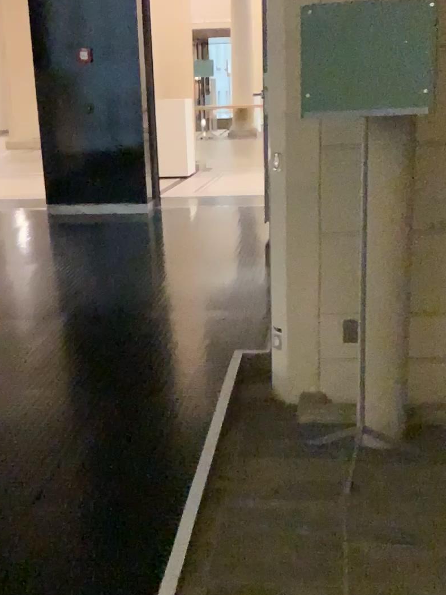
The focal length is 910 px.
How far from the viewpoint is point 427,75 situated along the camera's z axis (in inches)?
142

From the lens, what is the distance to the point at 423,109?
13.5 feet

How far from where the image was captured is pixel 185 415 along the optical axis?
13.4 ft

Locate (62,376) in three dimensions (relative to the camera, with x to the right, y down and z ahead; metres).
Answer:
(-0.81, 0.40, 4.52)

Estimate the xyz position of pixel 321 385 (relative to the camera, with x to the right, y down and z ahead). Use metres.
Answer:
(0.48, 0.42, 4.37)

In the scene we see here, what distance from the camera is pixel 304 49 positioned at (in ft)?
11.8

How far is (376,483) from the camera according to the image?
3585 millimetres

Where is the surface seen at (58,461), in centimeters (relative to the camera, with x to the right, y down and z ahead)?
(-67, 67, 365)

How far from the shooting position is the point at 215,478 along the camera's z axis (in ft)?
12.0

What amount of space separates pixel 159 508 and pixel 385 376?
1.19 m

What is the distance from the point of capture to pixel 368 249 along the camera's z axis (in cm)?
378

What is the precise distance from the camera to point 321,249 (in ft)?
13.9

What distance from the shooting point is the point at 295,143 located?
4.27 metres
